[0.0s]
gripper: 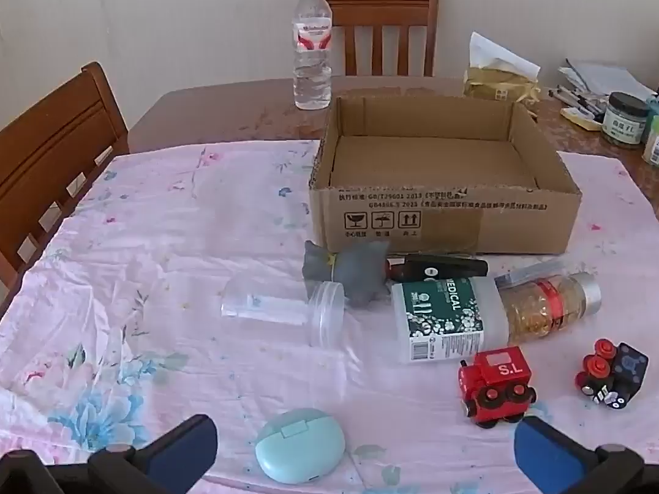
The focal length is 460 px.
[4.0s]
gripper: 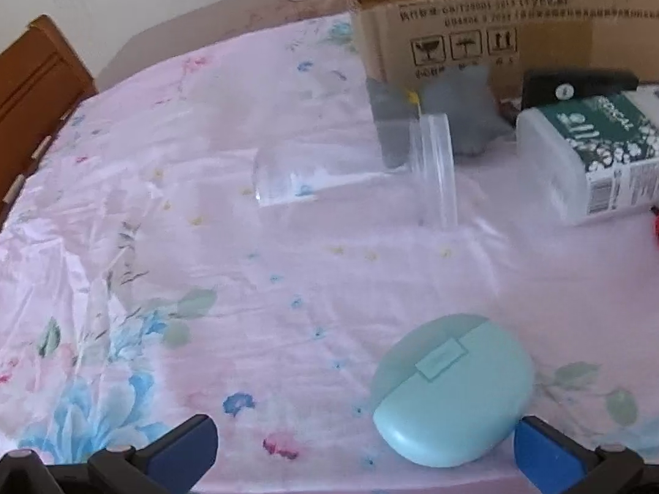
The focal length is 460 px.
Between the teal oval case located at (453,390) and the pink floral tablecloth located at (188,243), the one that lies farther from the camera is the pink floral tablecloth.
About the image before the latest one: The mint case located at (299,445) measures 6.1 centimeters across.
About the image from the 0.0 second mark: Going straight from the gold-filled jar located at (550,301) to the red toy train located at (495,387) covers 8.8 centimeters.
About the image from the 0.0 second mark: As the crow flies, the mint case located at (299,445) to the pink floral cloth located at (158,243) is 29.1 centimeters.
